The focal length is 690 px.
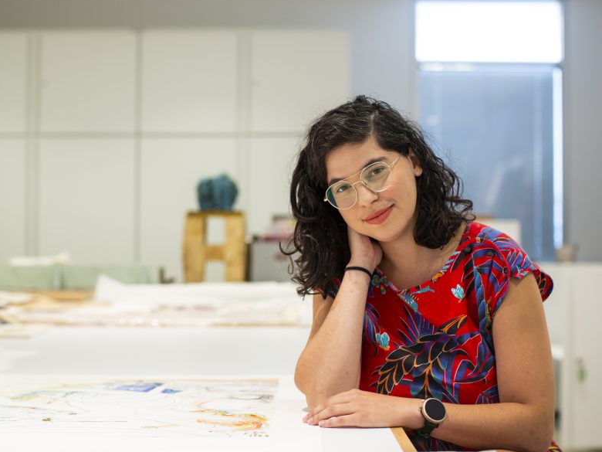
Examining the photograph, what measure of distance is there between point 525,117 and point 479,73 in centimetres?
55

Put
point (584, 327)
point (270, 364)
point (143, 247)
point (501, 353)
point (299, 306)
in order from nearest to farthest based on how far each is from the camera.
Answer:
1. point (501, 353)
2. point (270, 364)
3. point (299, 306)
4. point (584, 327)
5. point (143, 247)

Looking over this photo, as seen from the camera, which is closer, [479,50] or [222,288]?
[222,288]

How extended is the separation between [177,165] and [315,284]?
389 cm

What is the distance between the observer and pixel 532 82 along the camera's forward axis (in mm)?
6022

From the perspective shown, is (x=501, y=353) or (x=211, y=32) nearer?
(x=501, y=353)

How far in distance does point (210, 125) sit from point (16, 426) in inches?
167

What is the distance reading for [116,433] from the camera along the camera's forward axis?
3.44 ft

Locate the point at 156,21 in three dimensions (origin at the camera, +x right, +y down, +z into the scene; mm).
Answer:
(-1209, -1709, 5724)

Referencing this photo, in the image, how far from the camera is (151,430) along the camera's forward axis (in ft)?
3.50

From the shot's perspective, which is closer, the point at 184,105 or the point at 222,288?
the point at 222,288

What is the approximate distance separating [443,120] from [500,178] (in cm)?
70

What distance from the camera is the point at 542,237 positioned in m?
6.00

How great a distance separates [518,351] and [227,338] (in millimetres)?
1073

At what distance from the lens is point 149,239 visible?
5.12 m

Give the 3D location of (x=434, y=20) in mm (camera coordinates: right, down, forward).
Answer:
(1126, -1740, 5918)

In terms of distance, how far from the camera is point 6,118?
5.14 metres

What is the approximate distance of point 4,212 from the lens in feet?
16.8

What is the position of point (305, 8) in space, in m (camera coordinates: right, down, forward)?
(0.03, -1.81, 5.77)

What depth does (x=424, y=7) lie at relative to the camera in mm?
5907

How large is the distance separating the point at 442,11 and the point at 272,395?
520 centimetres

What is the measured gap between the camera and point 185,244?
3.80 m

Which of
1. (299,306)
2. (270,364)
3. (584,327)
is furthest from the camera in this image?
(584,327)
